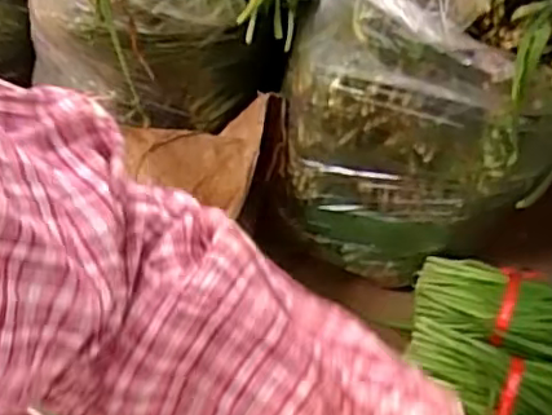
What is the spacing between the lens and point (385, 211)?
77.2 centimetres

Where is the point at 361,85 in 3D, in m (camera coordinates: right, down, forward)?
(0.076, -0.110, 0.654)

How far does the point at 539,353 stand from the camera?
0.757 meters

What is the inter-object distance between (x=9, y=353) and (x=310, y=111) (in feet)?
1.676

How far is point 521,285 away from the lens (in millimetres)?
801

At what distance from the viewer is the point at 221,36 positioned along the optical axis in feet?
2.597

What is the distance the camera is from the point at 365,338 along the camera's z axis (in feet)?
1.074

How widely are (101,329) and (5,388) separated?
0.202 feet

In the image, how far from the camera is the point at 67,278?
0.824 ft

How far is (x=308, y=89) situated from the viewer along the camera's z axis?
698 mm

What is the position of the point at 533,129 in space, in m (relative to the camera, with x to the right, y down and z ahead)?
(0.217, -0.067, 0.627)

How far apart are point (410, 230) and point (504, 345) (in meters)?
0.149

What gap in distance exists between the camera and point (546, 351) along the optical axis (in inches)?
29.74

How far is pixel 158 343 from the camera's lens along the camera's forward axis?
0.300 m

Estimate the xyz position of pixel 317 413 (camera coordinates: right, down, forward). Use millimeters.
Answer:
(16, 81, 297)
